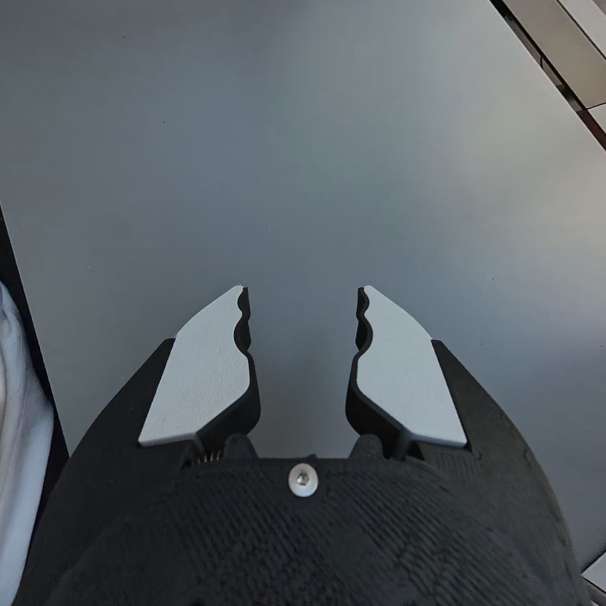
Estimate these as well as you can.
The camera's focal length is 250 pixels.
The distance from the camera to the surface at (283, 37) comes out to 269 millimeters.
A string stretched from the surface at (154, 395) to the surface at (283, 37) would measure 367 millimeters.
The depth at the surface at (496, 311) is 225 millimeters.
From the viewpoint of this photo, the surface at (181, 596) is 37 millimeters away.
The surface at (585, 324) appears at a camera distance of 234 millimeters.
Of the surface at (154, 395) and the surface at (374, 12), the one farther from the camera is the surface at (374, 12).
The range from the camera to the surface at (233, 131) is 233 millimeters.
